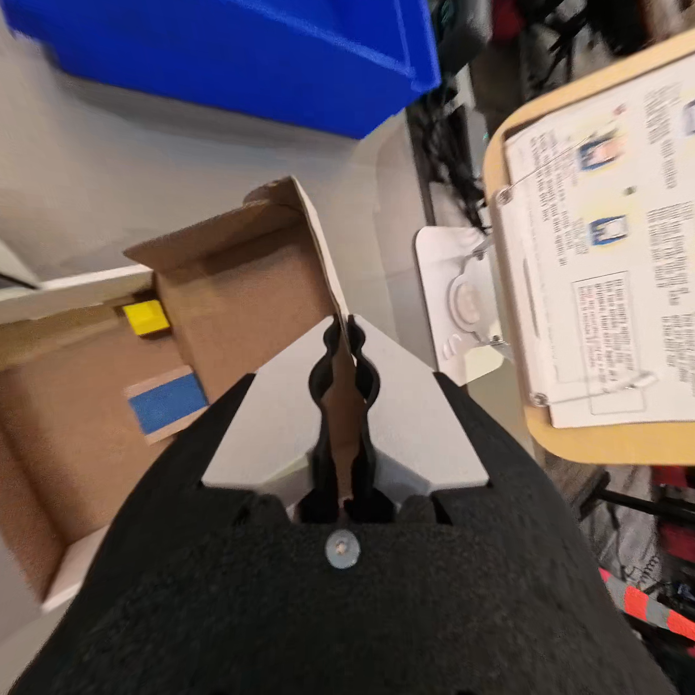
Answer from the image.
1. The blue bin near x=225, y=53 closer than the spot at pixel x=423, y=294? Answer yes or no.
Yes
2. Is the spot at pixel x=347, y=401 or the spot at pixel x=605, y=62 the nearer one?
The spot at pixel x=347, y=401
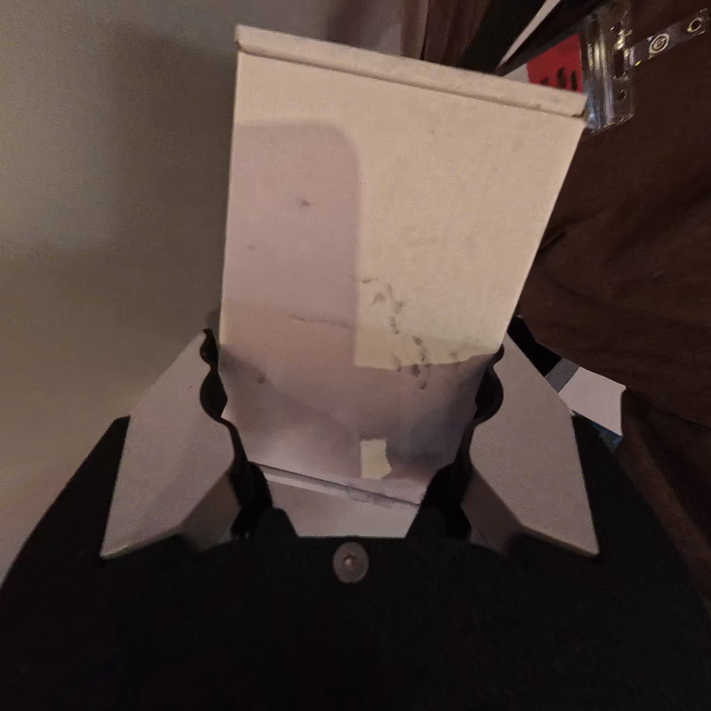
3. The spot at pixel x=108, y=378 closer than the white mailer box near x=384, y=192? Answer yes or no.
No
4. Is the spot at pixel x=234, y=492 or the spot at pixel x=474, y=245 the nearer one?
The spot at pixel x=234, y=492
